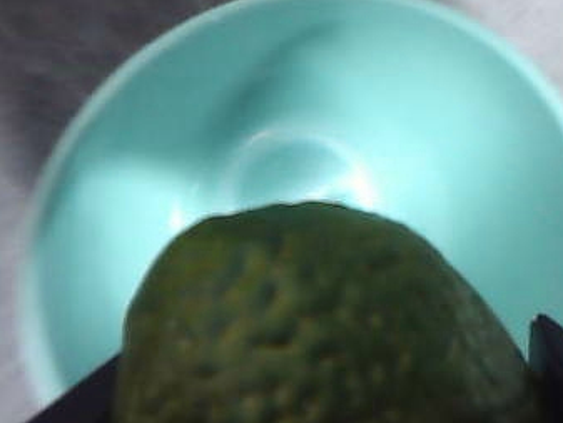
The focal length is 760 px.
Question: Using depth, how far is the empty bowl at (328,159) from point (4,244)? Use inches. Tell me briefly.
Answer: 3.5 inches

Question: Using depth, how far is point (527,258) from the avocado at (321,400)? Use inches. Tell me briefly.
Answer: 4.7 inches

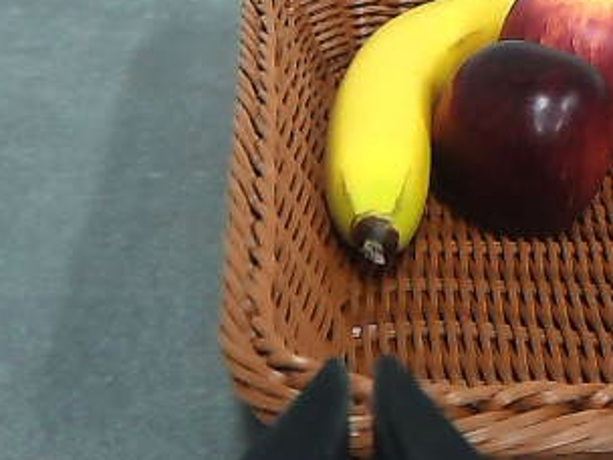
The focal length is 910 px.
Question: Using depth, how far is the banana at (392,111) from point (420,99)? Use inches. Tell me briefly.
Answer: 0.7 inches

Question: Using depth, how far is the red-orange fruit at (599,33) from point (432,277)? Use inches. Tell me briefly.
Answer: 4.4 inches

